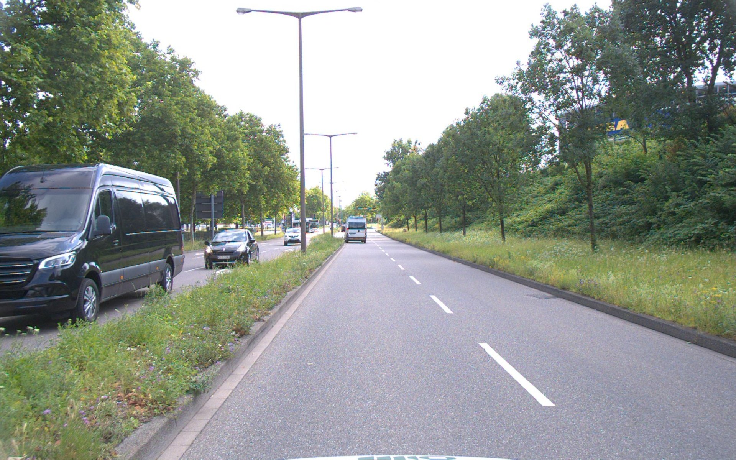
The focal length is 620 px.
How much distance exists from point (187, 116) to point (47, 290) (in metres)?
30.3

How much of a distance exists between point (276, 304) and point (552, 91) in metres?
15.5

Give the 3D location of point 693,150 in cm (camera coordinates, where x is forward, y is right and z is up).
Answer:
(2354, 1216, 276)

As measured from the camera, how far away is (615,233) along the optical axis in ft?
94.3

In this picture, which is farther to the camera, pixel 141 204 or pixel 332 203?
pixel 332 203

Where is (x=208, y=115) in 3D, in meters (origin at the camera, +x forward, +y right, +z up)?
(41.26, -11.05, 7.02)

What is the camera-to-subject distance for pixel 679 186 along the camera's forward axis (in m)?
23.7

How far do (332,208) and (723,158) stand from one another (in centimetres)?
4534

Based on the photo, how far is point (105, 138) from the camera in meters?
36.9

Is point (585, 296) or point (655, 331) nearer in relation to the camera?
point (655, 331)

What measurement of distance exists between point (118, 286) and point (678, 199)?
21.2m

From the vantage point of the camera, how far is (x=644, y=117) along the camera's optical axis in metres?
26.7

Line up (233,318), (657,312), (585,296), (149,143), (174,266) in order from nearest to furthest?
(233,318) → (657,312) → (585,296) → (174,266) → (149,143)

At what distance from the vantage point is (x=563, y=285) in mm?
14910

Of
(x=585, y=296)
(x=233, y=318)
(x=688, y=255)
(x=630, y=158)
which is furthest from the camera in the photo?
(x=630, y=158)

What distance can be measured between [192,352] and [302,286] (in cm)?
855

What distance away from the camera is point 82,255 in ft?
33.6

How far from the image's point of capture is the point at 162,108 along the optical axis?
35.7 m

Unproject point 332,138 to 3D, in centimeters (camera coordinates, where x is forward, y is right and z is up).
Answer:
(6143, -416, 827)

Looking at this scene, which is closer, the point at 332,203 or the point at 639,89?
the point at 639,89

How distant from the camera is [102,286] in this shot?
10.3m

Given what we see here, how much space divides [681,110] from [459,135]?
47.3 ft

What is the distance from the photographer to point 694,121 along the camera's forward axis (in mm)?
27016
